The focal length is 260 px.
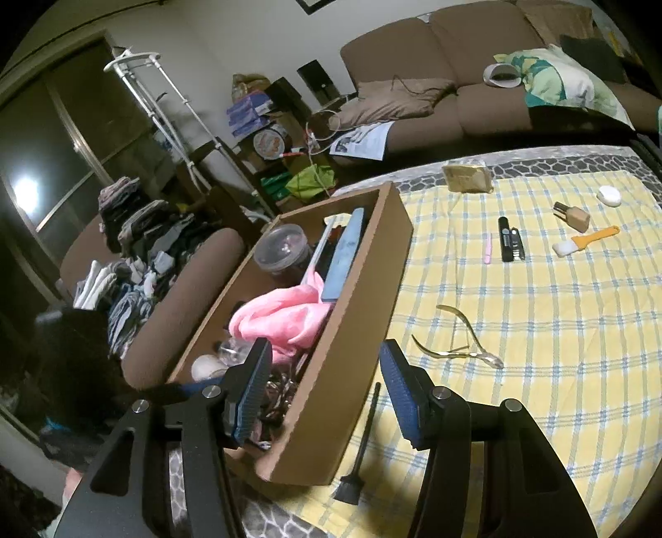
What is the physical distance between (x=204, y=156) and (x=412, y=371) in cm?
139.9

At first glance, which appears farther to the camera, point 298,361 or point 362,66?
point 362,66

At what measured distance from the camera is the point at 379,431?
0.657 feet

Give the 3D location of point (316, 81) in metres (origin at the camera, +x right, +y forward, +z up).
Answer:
(-0.059, 1.366, 1.311)

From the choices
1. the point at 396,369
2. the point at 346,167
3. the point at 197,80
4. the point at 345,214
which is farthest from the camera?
the point at 197,80

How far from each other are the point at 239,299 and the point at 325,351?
23.2cm

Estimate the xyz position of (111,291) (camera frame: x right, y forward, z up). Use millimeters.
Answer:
(-742, 657, -60)

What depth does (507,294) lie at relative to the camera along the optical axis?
222 millimetres

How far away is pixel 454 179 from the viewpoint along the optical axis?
0.36m

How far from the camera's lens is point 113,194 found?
0.78m

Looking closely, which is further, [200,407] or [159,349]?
[159,349]

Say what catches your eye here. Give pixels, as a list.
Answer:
- desk [559,331]

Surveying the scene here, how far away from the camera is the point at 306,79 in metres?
1.37

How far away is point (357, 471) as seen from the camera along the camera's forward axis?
0.587 ft

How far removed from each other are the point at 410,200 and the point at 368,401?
0.34 m

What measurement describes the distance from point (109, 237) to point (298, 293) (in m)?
1.18

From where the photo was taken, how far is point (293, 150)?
54.02 inches

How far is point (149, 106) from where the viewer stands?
2.584 ft
